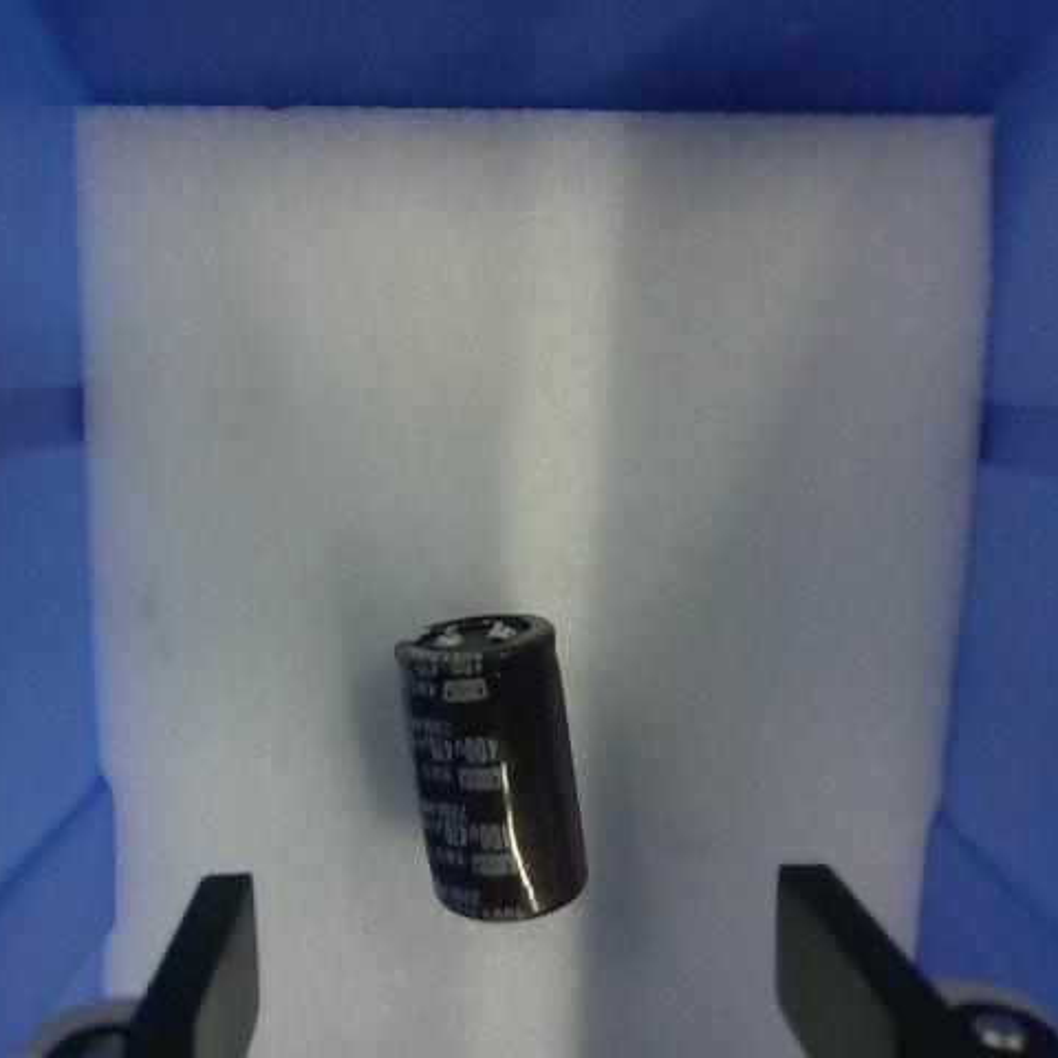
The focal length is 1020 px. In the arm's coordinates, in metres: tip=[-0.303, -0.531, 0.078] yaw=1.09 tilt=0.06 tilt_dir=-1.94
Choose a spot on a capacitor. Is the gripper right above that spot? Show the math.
Capacitor: at (481, 677)
Where the gripper would land: (509, 834)
Gap right in the image ≈ -0.005 m
Gap up in the image ≈ 0.030 m
Image right, in the arm's axes = (cos(yaw), sin(yaw)) = (cos(1.09), sin(1.09)) = (0.462, 0.887)
Image up, in the arm's axes = (-sin(yaw), cos(yaw)) = (-0.887, 0.462)
Move = gap right × image right + gap up × image up = -0.005 × (0.462, 0.887) + 0.030 × (-0.887, 0.462) = (-0.029, 0.009) m
New position = tip + move = (-0.303, -0.531) + (-0.029, 0.009) = (-0.332, -0.522) m
Distance to move = √((-0.029)² + 0.009²) = 0.030 m
Lined up (within 0.02 m)? 0.030 ≥ 0.02, so no
